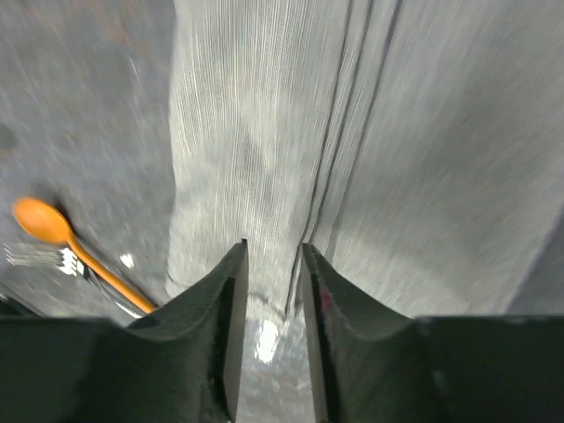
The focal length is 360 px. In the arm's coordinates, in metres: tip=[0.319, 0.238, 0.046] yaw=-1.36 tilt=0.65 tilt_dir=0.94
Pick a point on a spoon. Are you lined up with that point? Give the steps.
Spoon: at (40, 218)
Where the gripper would land if lowered vertically: (305, 220)
Gap right in the picture: about -0.213 m
Gap up in the picture: about -0.039 m
Picture right, in the arm's axes = (cos(yaw), sin(yaw)) = (cos(-1.36), sin(-1.36)) = (0.209, -0.978)
Picture up, in the arm's axes = (-sin(yaw), cos(yaw)) = (0.978, 0.209)
Move = gap right * picture right + gap up * picture up = -0.213 * (0.209, -0.978) + (-0.039) * (0.978, 0.209) = (-0.083, 0.200) m
Target = tip + move = (0.319, 0.238) + (-0.083, 0.200) = (0.236, 0.438) m
Distance to move = sqrt((-0.083)^2 + 0.200^2) = 0.217 m
Lined up (within 0.02 m)? 0.217 >= 0.02, so no
